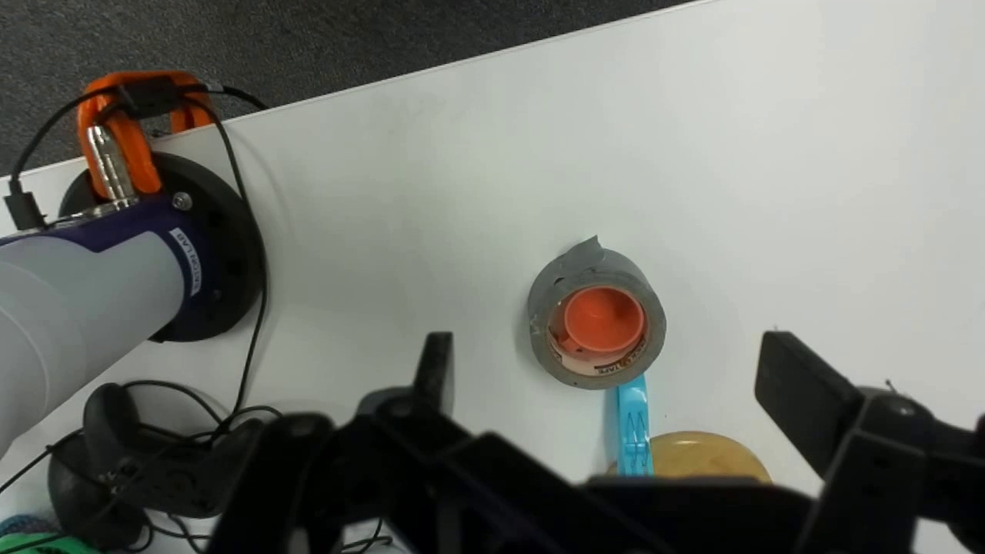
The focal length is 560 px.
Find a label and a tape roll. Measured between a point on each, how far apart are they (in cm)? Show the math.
Label: pixel (179, 235), depth ≈ 42.4 cm
Tape roll: pixel (589, 268), depth ≈ 41.0 cm
Offset in the image plane ≈ 30.6 cm
Depth offset = 42.4 - 41.0 = 1.4 cm
Distance = √(offset in the image plane² + depth offset²) = √(30.6² + 1.4²) = 30.6 cm
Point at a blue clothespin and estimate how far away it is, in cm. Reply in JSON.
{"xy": [634, 458], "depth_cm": 46.7}
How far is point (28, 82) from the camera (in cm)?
124.1
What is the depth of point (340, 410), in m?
0.521
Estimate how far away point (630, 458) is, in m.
0.468
